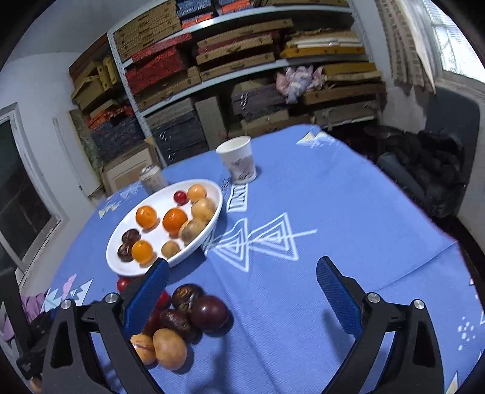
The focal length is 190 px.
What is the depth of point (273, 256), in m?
0.222
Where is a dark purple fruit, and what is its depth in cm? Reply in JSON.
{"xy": [209, 315], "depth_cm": 15.3}
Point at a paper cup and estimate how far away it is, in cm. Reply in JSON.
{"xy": [235, 152], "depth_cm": 34.4}
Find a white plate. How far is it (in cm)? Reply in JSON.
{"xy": [160, 200], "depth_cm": 41.1}
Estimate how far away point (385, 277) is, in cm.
14.5
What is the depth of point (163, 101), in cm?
111.7
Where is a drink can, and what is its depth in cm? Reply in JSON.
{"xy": [152, 179], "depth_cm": 43.2}
